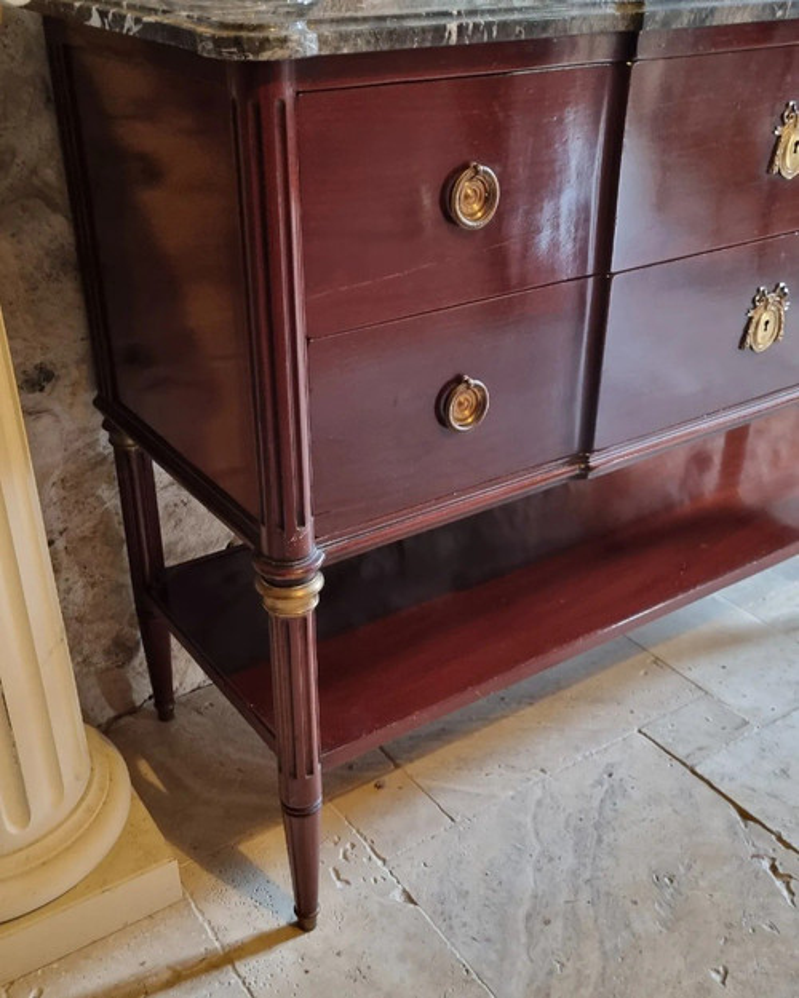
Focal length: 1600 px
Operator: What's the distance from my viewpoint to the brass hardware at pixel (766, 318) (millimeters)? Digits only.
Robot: 1881
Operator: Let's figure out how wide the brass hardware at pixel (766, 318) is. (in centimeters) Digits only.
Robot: 4.5
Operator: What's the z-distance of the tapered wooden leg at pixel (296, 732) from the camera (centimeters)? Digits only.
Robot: 171.9
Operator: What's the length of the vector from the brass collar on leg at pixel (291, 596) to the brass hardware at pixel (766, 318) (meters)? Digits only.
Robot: 0.676
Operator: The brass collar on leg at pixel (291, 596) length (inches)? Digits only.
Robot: 2.3
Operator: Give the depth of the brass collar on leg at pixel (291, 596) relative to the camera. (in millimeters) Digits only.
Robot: 1614
